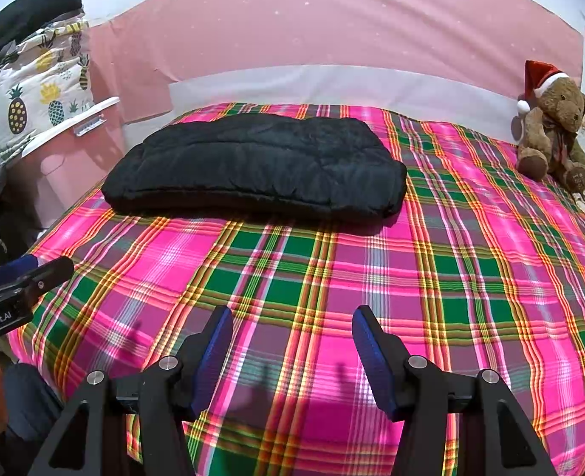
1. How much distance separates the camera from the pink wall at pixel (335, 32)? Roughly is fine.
66 centimeters
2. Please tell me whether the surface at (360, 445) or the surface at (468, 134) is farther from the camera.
the surface at (468, 134)
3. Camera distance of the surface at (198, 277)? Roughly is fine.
30 centimeters
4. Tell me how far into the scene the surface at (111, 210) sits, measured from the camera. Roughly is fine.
42 centimeters
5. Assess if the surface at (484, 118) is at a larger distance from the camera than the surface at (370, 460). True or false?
true
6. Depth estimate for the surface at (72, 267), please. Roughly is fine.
14 centimeters
